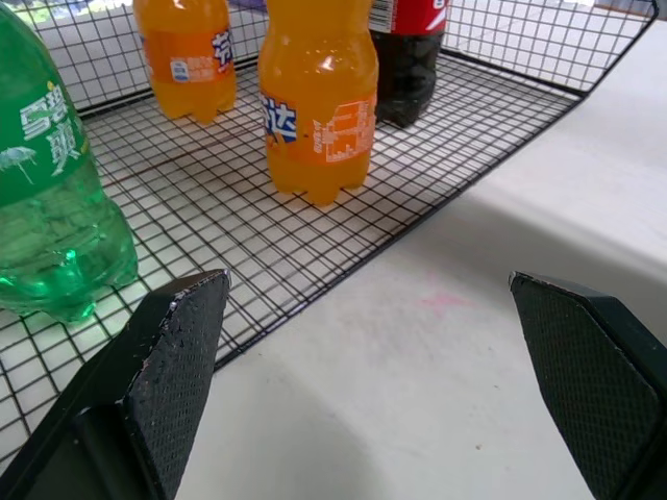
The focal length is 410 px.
- Report the depth value at the red label at (419, 16). In m, please. Leave out the unit.
= 0.253
- Where along the depth axis is point (331, 97), counting from the camera in m? Leave out the unit.
= 0.198
- Any idea how far the red label at (419, 16) is from point (523, 66) in m? Leave out the unit.
= 0.195
